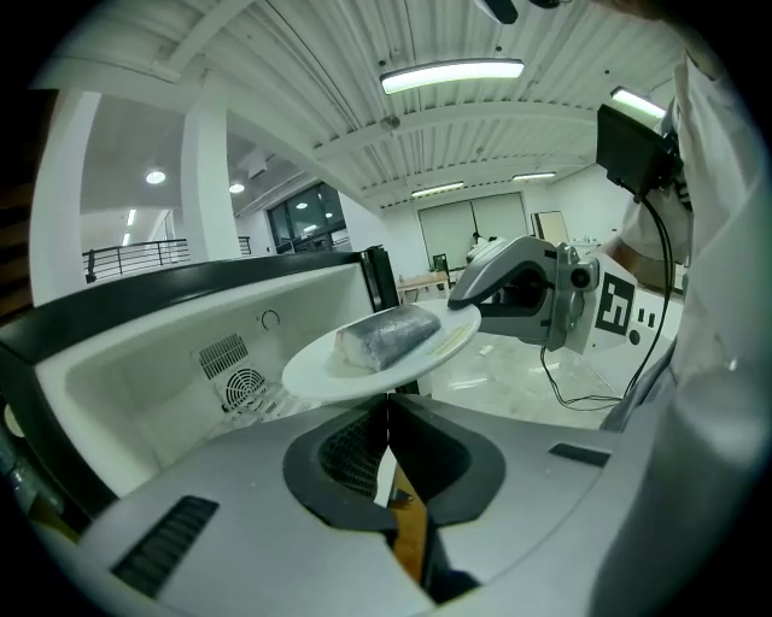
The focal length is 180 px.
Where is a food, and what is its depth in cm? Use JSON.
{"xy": [387, 338], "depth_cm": 11.3}
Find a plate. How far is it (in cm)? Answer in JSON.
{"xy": [326, 370], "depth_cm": 12.2}
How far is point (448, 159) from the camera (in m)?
2.85
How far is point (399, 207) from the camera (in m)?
5.21
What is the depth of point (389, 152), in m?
2.37
